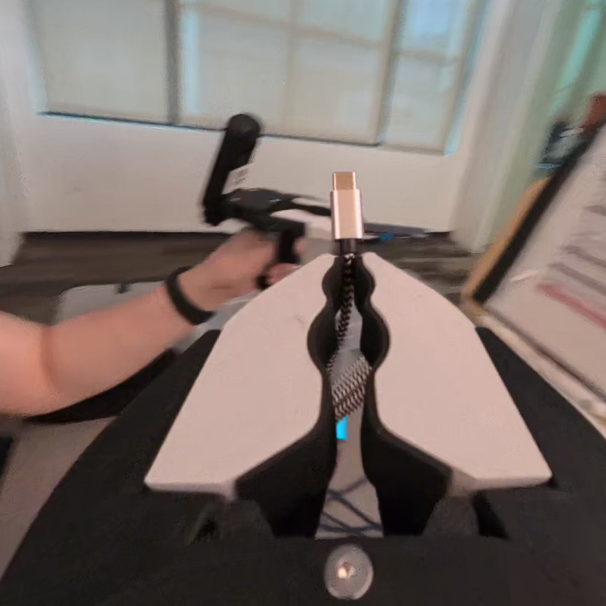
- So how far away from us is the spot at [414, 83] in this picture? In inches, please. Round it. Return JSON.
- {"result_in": 123}
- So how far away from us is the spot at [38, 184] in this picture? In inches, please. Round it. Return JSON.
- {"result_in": 106}
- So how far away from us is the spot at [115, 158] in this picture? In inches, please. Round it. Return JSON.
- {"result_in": 108}
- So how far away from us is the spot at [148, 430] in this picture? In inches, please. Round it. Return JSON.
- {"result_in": 3}
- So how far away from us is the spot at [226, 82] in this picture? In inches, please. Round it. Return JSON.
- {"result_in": 109}
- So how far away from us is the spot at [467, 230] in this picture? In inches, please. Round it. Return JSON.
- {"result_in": 142}
